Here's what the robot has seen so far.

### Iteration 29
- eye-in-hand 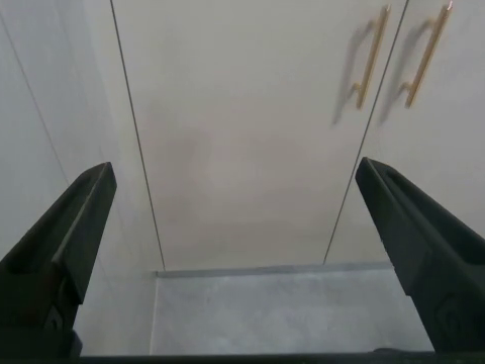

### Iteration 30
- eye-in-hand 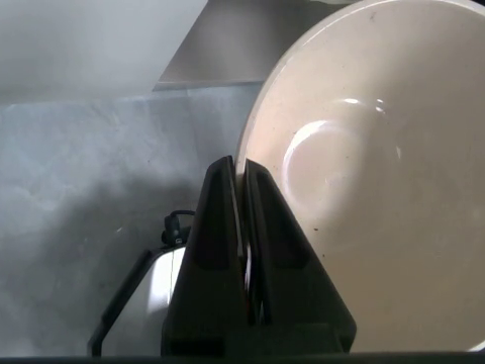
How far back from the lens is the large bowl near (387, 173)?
7.2 inches
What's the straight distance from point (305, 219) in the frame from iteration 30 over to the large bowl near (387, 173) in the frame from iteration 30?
2.0 inches
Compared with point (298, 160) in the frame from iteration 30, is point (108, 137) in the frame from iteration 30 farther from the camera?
yep
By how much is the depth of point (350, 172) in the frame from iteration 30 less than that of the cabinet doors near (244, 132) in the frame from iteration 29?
14.8 inches
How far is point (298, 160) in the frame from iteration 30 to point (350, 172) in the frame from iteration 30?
1.2 inches
